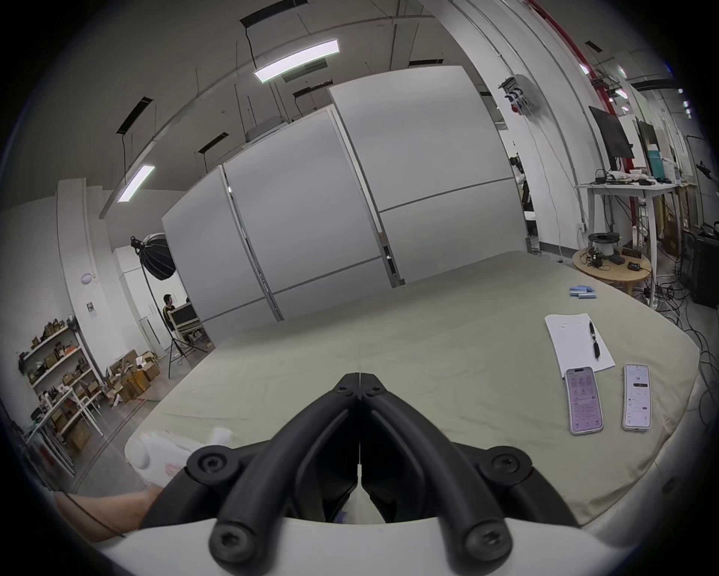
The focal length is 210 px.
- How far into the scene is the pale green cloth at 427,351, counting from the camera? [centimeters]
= 56.3
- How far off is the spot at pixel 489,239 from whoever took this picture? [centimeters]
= 141.9
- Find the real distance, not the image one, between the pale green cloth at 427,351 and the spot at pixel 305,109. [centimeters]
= 810.4
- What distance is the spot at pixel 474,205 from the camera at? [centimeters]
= 135.6
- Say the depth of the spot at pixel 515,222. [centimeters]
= 136.4
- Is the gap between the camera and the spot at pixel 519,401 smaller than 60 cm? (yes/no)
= Yes
